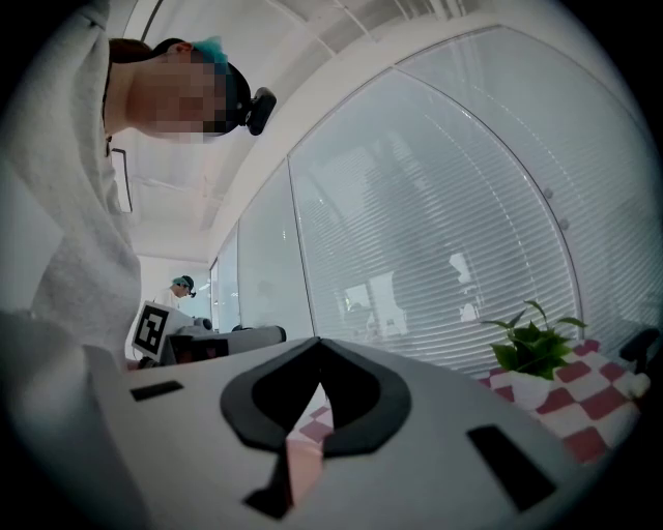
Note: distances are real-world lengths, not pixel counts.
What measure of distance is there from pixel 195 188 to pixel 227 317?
2197 mm

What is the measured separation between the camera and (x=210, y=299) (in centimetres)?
282.6

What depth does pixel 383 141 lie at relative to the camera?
1.993 feet

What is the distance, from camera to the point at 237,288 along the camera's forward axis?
5.102 ft

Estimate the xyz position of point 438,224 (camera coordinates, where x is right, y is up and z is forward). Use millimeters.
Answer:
(402, 141, 463)

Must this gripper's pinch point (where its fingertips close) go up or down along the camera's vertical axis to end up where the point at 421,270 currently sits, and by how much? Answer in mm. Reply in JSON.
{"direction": "up", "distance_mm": 31}

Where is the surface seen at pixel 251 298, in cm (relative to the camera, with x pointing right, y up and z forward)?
(-65.0, -30.9, 132.5)

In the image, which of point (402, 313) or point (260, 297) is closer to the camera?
point (402, 313)

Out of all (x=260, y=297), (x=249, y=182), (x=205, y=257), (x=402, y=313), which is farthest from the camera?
(x=205, y=257)

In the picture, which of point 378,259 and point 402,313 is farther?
point 378,259

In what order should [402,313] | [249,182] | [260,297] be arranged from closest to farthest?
[402,313] → [260,297] → [249,182]

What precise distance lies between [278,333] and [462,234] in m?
0.591

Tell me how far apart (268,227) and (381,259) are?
95.0cm

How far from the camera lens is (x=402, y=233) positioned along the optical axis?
0.548m

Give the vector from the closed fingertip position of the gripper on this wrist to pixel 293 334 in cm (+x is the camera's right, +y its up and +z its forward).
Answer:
(-17.2, -37.5, 78.8)

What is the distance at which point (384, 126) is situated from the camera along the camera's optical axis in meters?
0.603

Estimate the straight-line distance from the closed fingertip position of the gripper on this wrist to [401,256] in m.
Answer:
0.538

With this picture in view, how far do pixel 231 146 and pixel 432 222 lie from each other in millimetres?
2540

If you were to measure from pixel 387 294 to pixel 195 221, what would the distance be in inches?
150.44

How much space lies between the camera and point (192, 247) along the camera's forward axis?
2.792 metres

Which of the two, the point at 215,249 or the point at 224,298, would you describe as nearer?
the point at 224,298

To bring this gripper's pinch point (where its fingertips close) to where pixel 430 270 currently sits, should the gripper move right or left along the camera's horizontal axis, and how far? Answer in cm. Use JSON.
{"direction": "right", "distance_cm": 37.5}

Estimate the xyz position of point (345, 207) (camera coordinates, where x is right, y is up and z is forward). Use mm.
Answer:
(108, 279, 733)

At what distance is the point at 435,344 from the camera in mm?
429

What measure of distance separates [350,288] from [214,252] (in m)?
2.837

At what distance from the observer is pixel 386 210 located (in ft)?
1.951

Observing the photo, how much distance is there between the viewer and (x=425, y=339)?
1.494 ft
